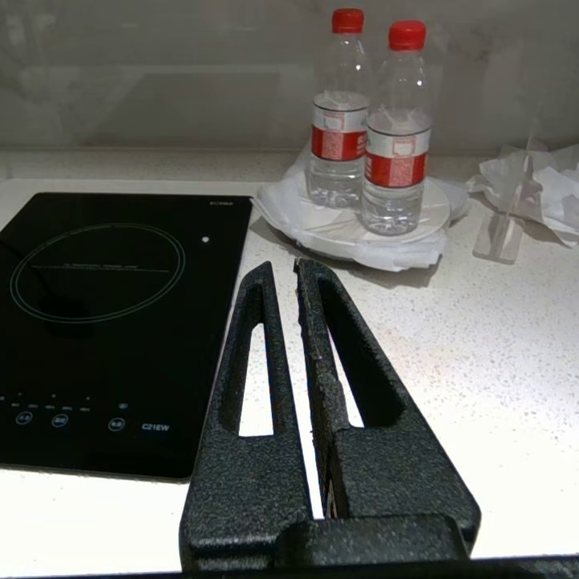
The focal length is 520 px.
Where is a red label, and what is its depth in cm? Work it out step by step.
Pixel: (388, 171)
Edge pixels: (365, 170), (425, 170)
Apparent size = 425 - 365 = 60 px
Physical size ≈ 5.7 cm
Depth = focal length * physical size / apparent size = 520 * 5.7 / 60 = 49.4 cm
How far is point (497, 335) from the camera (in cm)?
46.4
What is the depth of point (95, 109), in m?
0.696
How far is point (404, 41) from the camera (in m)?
0.440
